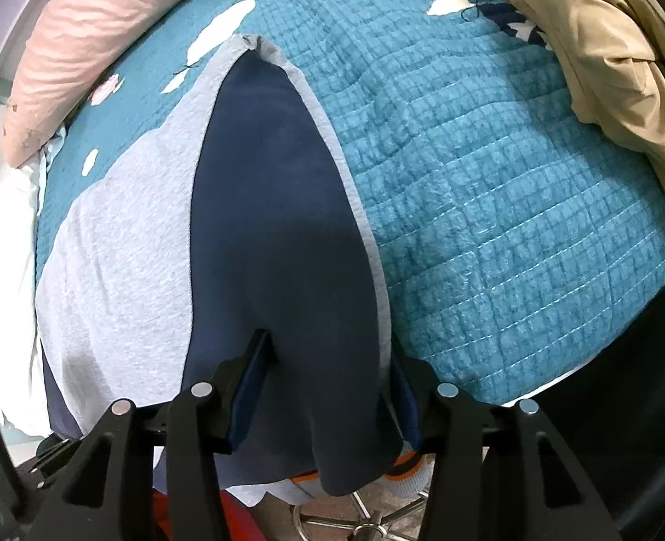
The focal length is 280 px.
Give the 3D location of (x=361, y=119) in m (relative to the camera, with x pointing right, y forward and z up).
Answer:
(0.018, 0.149, 0.089)

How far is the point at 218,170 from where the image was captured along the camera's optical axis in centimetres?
13.0

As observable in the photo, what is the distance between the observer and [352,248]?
0.367 ft

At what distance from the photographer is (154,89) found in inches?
8.86

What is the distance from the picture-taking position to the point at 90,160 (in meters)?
0.259

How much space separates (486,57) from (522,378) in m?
0.182

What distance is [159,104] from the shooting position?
0.216 meters

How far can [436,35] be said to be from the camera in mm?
126

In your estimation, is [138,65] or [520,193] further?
[138,65]

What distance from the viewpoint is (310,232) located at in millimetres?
115

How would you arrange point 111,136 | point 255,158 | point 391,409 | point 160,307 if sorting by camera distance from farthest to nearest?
point 111,136
point 160,307
point 255,158
point 391,409

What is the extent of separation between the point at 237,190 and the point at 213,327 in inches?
2.74

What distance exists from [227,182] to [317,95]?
90 mm

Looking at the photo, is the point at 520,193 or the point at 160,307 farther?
the point at 160,307

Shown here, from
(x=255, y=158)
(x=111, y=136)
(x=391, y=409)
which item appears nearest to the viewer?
(x=391, y=409)

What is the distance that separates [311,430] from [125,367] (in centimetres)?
17.5

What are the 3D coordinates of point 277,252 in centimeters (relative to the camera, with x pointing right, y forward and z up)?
(-2.3, 11.8, 0.8)

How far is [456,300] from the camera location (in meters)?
0.123

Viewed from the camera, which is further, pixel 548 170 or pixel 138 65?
pixel 138 65

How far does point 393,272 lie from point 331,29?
7.34 inches

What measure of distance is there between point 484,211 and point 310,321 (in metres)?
0.092

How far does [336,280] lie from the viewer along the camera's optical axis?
110 mm

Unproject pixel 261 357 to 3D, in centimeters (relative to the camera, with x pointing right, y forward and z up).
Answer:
(-2.7, 10.4, -3.4)
